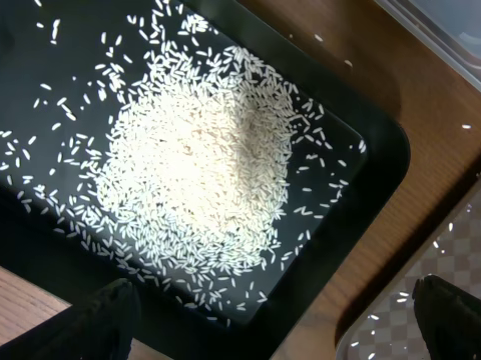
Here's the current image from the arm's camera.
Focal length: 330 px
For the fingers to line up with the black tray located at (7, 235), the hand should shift sixteen centimetres left.
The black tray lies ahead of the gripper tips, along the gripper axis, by nine centimetres.
